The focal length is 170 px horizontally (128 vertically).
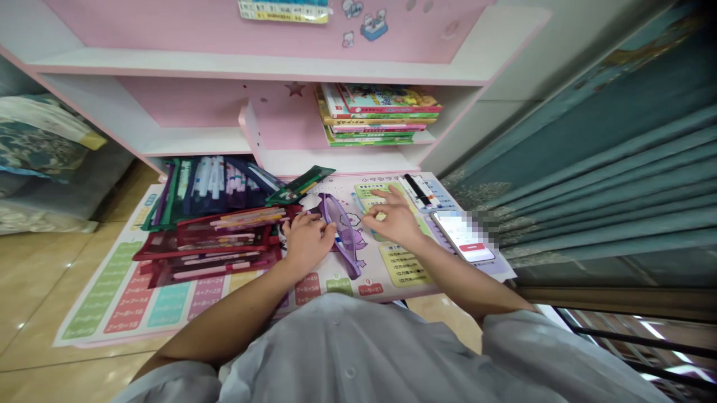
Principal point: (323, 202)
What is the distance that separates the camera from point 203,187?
0.372 m

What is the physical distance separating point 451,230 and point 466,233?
0.034 m

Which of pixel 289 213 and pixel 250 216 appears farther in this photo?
pixel 289 213

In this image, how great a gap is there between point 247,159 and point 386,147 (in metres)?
0.479

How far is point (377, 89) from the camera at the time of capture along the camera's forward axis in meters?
0.378

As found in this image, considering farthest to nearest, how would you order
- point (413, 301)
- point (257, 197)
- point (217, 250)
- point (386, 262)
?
point (413, 301)
point (257, 197)
point (386, 262)
point (217, 250)

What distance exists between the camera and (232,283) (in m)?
0.323

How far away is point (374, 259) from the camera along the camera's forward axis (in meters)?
0.370

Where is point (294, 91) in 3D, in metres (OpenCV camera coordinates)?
(-0.071, -0.360, 0.426)

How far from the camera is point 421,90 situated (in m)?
0.386

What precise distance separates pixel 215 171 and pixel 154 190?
19.8 centimetres

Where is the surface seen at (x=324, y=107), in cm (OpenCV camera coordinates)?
(0.1, -26.6, 36.8)

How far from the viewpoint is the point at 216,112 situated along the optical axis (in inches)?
16.13

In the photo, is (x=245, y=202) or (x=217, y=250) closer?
(x=217, y=250)

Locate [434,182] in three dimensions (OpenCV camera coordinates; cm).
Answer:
(33.9, -7.7, 53.3)

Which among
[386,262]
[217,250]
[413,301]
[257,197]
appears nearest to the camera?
[217,250]

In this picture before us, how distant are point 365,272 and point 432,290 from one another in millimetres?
136

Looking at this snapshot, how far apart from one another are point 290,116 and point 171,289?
58.3 centimetres

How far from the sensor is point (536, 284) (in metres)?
1.033

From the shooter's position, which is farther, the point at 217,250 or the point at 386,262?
the point at 386,262

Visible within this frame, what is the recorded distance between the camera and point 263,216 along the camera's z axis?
378mm

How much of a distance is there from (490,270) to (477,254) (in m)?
0.049

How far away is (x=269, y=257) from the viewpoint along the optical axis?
0.350m
